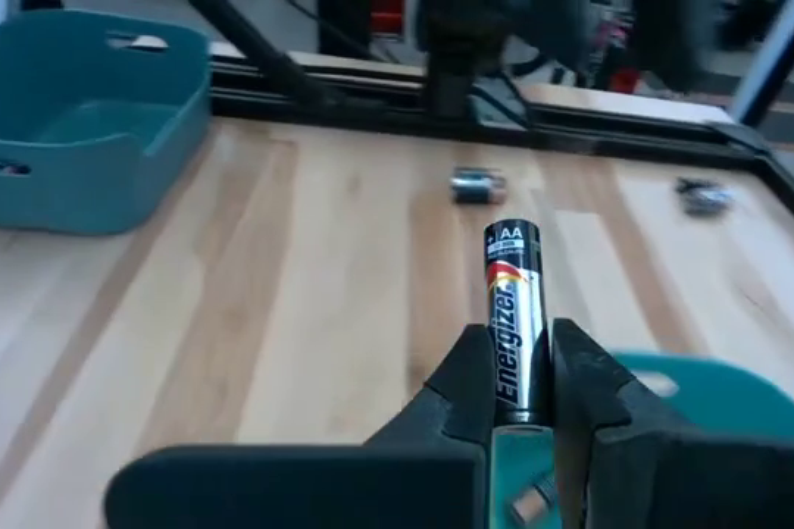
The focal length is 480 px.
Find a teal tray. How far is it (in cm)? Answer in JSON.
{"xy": [93, 105], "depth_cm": 43.6}
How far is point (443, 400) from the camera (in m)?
0.070
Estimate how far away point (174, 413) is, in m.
0.250
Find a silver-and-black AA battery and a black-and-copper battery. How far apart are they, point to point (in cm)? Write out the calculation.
Silver-and-black AA battery: pixel (512, 235), depth ≈ 11.9 cm
Black-and-copper battery: pixel (480, 185), depth ≈ 42.1 cm
Gap in the image plane ≈ 6.4 cm
Depth gap = 42.1 − 11.9 = 30.2 cm
Straight-line distance = √(gap in the image plane² + depth gap²) = √(6.4² + 30.2²) = 30.9 cm
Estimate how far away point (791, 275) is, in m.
0.418
